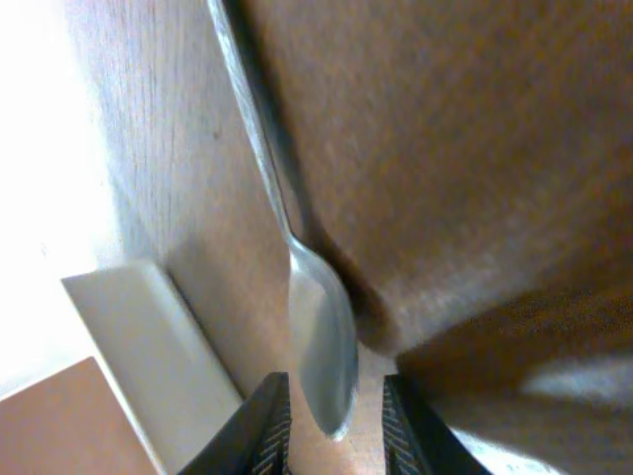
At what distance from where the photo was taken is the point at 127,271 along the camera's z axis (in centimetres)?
22.3

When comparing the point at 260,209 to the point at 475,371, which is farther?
the point at 260,209

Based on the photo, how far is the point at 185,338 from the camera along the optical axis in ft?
0.723

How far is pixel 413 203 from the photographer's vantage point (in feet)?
0.227

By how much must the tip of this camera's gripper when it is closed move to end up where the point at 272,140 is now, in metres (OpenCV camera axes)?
(-0.014, -0.056, 0.001)

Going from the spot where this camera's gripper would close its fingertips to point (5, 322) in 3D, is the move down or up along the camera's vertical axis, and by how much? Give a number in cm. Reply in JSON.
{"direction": "down", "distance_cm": 11.1}

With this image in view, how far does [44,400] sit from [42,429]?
0.065m

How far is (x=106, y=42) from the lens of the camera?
0.162 meters

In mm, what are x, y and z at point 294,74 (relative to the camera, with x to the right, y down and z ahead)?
(-4, -30, 80)

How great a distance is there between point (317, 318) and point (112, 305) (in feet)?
0.479

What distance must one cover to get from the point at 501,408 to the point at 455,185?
0.041 metres

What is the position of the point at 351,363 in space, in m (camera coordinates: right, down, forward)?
(0.008, 0.027, 0.092)

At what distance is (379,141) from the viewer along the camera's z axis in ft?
0.229

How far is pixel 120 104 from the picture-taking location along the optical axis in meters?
0.181

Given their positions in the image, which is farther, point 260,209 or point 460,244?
point 260,209

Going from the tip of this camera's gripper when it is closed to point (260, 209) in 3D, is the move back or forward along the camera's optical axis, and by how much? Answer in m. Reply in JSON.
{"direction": "forward", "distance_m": 0.021}

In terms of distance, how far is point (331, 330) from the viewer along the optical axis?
94 mm

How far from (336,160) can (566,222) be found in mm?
42

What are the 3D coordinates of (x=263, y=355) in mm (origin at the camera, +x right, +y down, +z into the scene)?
(-21, 47, 172)

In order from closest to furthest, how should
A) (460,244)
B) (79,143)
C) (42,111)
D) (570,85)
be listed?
(570,85)
(460,244)
(79,143)
(42,111)

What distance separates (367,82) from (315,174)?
0.086 ft

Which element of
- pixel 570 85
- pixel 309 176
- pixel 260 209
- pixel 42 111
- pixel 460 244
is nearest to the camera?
pixel 570 85

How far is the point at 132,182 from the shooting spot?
22.4 cm

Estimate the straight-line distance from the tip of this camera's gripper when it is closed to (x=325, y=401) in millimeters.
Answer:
6

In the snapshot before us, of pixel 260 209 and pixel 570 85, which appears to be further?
pixel 260 209

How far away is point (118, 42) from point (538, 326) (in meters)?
0.158

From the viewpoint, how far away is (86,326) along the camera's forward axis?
7.54 inches
